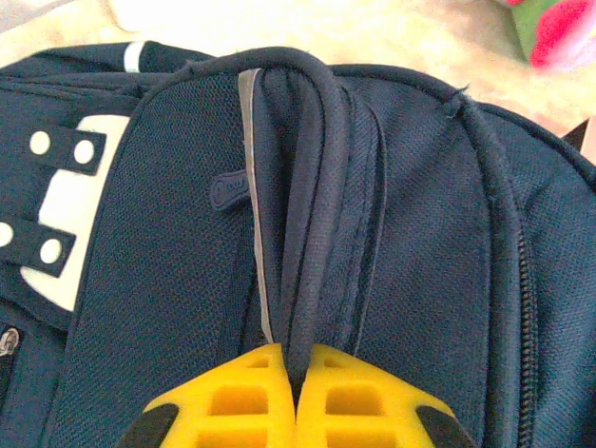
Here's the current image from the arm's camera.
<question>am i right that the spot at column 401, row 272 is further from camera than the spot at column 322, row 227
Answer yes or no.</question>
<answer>Yes.</answer>
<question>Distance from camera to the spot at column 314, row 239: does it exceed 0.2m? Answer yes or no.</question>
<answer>No.</answer>
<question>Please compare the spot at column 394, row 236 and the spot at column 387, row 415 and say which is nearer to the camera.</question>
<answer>The spot at column 387, row 415.</answer>
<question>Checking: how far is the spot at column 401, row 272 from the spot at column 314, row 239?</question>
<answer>Around 0.039m.</answer>
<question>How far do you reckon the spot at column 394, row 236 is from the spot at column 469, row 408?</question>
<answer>Around 0.048m.</answer>
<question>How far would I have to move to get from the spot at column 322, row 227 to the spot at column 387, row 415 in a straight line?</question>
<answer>Around 0.038m.</answer>
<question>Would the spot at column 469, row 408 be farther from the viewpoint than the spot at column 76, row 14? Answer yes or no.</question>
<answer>No.</answer>
